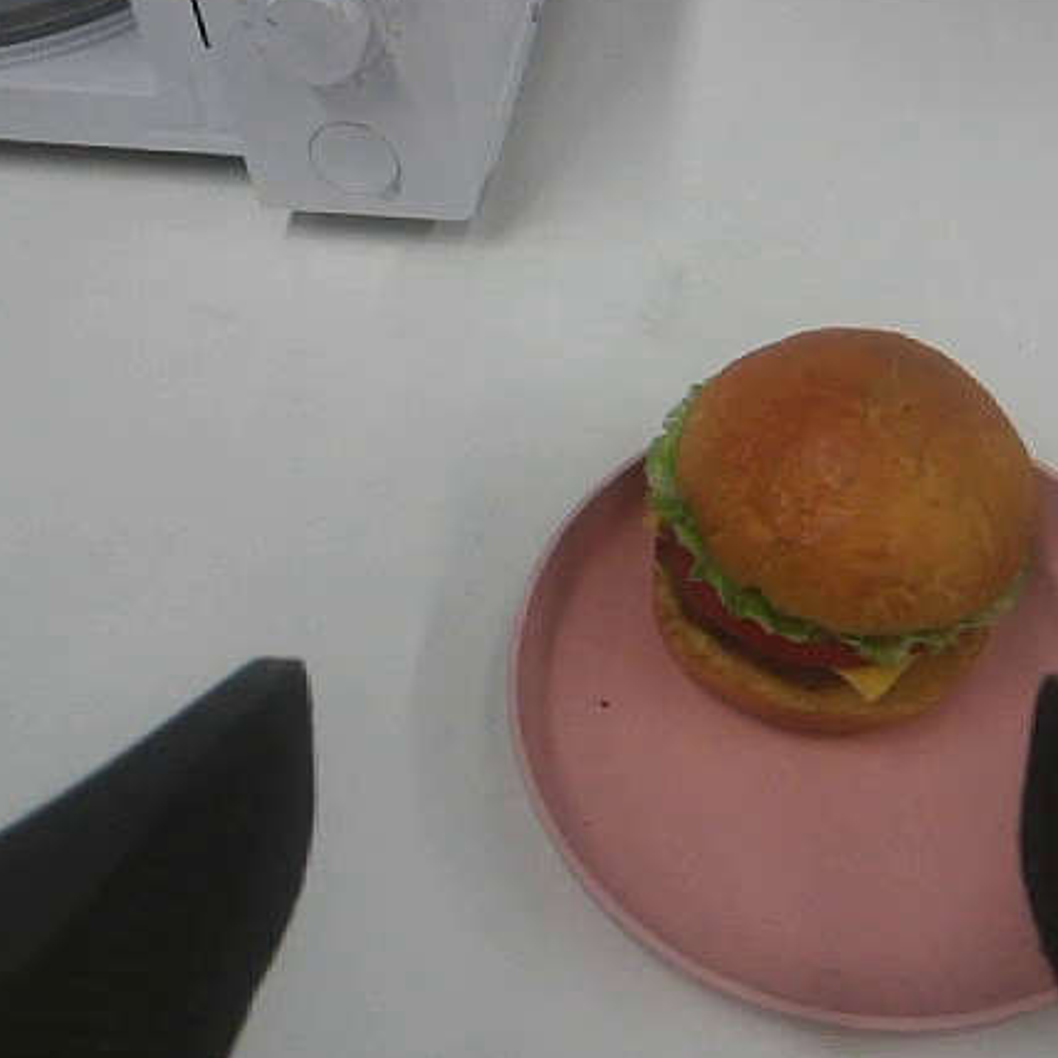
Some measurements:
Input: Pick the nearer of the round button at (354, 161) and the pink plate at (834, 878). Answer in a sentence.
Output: Of the round button at (354, 161) and the pink plate at (834, 878), the lower depth value goes to the pink plate.
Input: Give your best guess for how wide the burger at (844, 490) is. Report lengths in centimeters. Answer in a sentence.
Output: The estimated width of the burger at (844, 490) is 11.1 cm.
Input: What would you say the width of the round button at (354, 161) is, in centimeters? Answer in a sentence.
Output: The physical width of the round button at (354, 161) comes out to 3.4 cm.
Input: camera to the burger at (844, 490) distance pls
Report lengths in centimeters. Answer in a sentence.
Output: The burger at (844, 490) sits 33.1 cm from the camera.
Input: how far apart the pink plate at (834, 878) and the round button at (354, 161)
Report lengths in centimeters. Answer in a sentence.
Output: The round button at (354, 161) lies at a distance from the pink plate at (834, 878) of about 33.1 cm.
